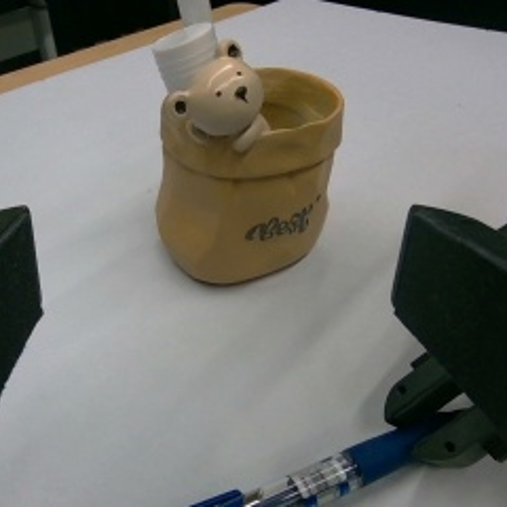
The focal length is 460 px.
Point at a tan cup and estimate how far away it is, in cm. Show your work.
Position in the image: (243, 201)
Edge pixels: (162, 172), (327, 180)
Apparent size = sqrt((327 - 162)**2 + (180 - 172)**2) = 165 px
True size ~ 7.4 cm
Distance = focal length * true size / apparent size = 460 * 7.4 / 165 = 20.6 cm
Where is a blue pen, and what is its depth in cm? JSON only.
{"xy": [349, 470], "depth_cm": 14.5}
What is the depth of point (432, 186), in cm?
27.9
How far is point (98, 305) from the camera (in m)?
0.217
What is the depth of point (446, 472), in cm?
15.4
